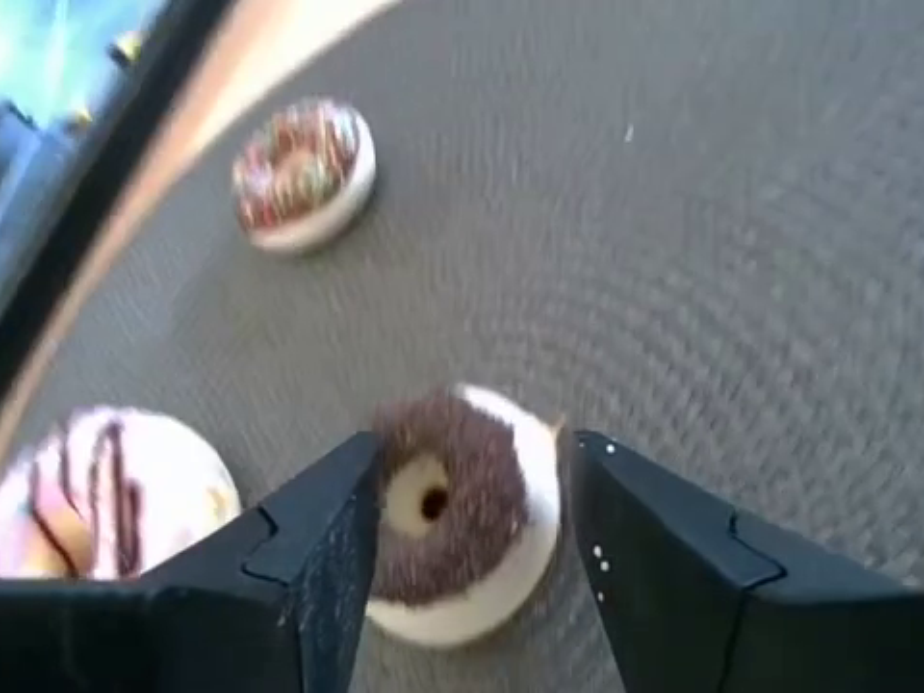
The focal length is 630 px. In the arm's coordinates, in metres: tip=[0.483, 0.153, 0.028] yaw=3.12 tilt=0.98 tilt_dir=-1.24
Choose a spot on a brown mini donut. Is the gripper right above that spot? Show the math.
Brown mini donut: at (447, 505)
Going straight down, the gripper lands at: (505, 479)
Error right in the image ~ -0.012 m
Error up in the image ~ -0.002 m
Image right, in the arm's axes = (cos(yaw), sin(yaw)) = (cos(3.12), sin(3.12)) = (-1.000, 0.022)
Image up, in the arm's axes = (-sin(yaw), cos(yaw)) = (-0.022, -1.000)
Move = error right * image right + error up * image up = -0.012 * (-1.000, 0.022) + (-0.002) * (-0.022, -1.000) = (0.012, 0.002) m
Goal = tip + move = (0.483, 0.153) + (0.012, 0.002) = (0.495, 0.155) m
Length of the move = sqrt(0.012**2 + 0.002**2) = 0.012 m
Lined up (within 0.02 m)? 0.012 < 0.02, so yes
